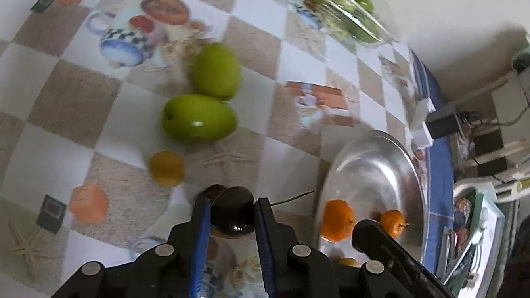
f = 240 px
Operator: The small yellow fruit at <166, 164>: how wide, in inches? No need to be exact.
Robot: 1 in.
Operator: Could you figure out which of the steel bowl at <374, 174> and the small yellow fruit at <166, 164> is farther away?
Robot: The steel bowl.
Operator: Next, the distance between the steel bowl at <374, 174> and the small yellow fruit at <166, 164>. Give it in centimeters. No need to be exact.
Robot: 25 cm.
